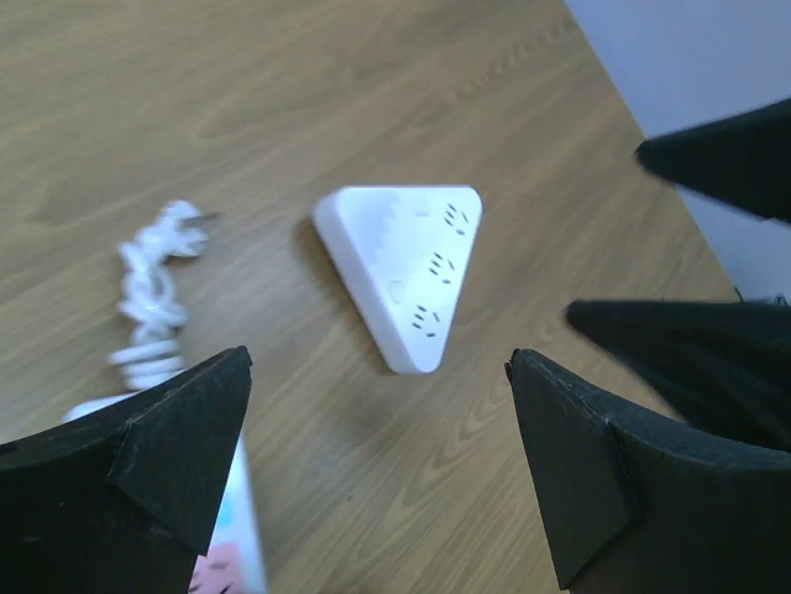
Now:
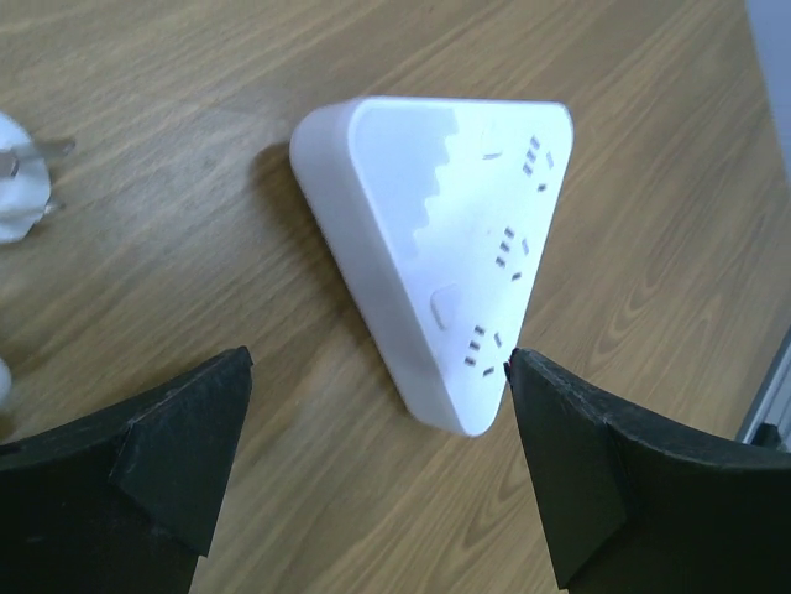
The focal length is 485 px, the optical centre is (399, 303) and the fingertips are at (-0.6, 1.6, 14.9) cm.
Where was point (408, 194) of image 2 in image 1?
[372, 232]
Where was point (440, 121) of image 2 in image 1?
[388, 197]
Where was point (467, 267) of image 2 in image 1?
[410, 272]
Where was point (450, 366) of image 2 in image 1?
[403, 327]
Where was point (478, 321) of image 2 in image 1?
[420, 302]
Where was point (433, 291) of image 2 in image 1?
[388, 282]
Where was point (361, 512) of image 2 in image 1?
[359, 427]
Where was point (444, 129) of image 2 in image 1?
[391, 201]
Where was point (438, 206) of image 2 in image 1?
[390, 238]
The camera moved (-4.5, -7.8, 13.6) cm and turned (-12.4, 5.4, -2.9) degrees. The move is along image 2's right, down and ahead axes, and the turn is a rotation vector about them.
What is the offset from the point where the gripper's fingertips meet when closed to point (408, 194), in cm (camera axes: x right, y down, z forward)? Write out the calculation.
Match in image 1: (372, 232)
Lens distortion: small
Corrected for the turn = (372, 232) rotated by (12.4, -5.4, 2.9) degrees = (329, 116)
Shift in x = 329 - 408 = -79 px
Pixels from centre = 329 - 399 = -70 px
Depth = (focal length * move right - pixels from centre * move ahead) / shift = (485 * (-4.5) - (-70) * 13.6) / (-79) = (-2182.5 - (-952)) / (-79) = -1230.5 / (-79) = 15.6 cm
Right of the camera = (x - centre x) * depth / focal length = (408 - 399) * 15.6 / 485 = 0.3 cm
Down from the camera = (y - centre y) * depth / focal length = (194 - 303) * 15.6 / 485 = -3.5 cm
From the fingertips = (right, down, depth) - fingertips = (0.3, -3.5, 15.6) - (-0.6, 1.6, 14.9) = (0.9, -5.1, 0.7) cm
Between the fingers? no
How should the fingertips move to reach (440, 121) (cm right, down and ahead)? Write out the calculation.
Match in image 1: (388, 197)
Lens distortion: small
Corrected for the turn = (388, 197) rotated by (12.4, -5.4, 2.9) degrees = (348, 77)
Shift in x = 348 - 440 = -92 px
Pixels from centre = 348 - 399 = -51 px
Depth = (focal length * move right - pixels from centre * move ahead) / shift = (485 * (-4.5) - (-51) * 13.6) / (-92) = (-2182.5 - (-693.6)) / (-92) = -1488.9 / (-92) = 16.2 cm
Right of the camera = (x - centre x) * depth / focal length = (440 - 399) * 16.2 / 485 = 1.4 cm
Down from the camera = (y - centre y) * depth / focal length = (121 - 303) * 16.2 / 485 = -6.1 cm
From the fingertips = (right, down, depth) - fingertips = (1.4, -6.1, 16.2) - (-0.6, 1.6, 14.9) = (2.0, -7.7, 1.3) cm
Between the fingers? no
